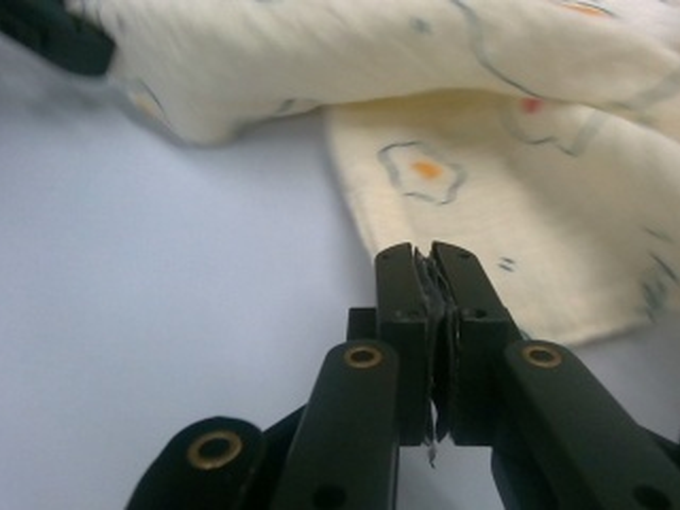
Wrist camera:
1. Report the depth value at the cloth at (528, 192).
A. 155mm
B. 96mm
A. 155mm
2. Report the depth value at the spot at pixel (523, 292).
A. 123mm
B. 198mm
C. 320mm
A. 123mm
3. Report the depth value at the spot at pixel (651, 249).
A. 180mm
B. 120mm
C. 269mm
B. 120mm
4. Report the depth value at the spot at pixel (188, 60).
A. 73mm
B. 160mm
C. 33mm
B. 160mm
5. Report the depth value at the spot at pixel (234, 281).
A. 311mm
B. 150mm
B. 150mm
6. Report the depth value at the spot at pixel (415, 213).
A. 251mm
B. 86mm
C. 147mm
C. 147mm
